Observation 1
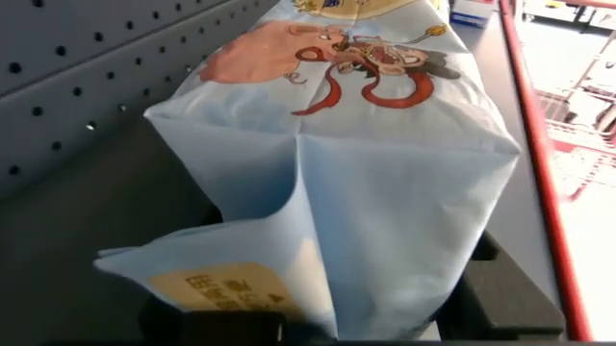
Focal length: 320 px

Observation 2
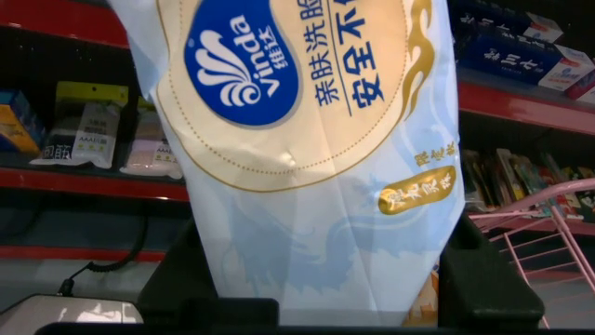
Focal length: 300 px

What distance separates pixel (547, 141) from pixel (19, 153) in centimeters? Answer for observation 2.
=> 154.2 cm
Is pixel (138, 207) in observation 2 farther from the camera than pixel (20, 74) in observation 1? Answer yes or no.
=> Yes
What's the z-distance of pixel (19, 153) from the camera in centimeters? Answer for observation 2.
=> 64.2 cm
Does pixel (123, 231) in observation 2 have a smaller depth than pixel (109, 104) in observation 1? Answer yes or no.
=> No
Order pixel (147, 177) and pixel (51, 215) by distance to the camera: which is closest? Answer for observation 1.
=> Pixel (51, 215)
